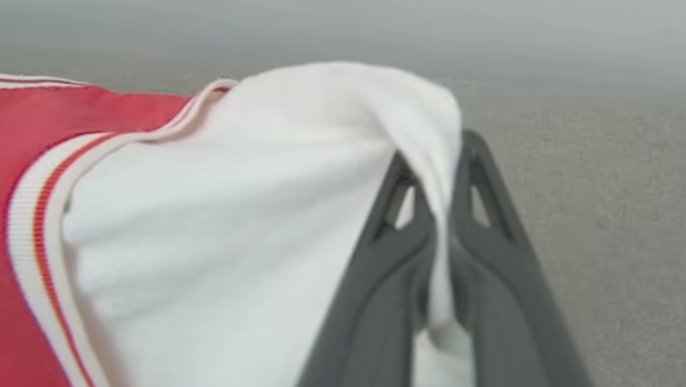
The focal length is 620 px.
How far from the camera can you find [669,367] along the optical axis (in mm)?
310

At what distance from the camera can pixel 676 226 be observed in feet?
1.166

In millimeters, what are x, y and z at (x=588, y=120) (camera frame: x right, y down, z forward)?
(177, -52, 418)

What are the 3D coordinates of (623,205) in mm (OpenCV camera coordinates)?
(177, 8, 369)

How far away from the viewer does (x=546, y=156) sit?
40.0cm

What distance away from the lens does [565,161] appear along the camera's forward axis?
0.395 m

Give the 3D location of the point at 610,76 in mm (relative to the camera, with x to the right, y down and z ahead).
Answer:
(278, -121, 595)

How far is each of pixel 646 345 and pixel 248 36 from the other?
51.1 cm

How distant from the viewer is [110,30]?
0.711 metres

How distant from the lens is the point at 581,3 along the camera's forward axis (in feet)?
1.748

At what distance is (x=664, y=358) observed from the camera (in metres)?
0.312

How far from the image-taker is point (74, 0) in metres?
0.686

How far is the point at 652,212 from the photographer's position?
36.4 cm
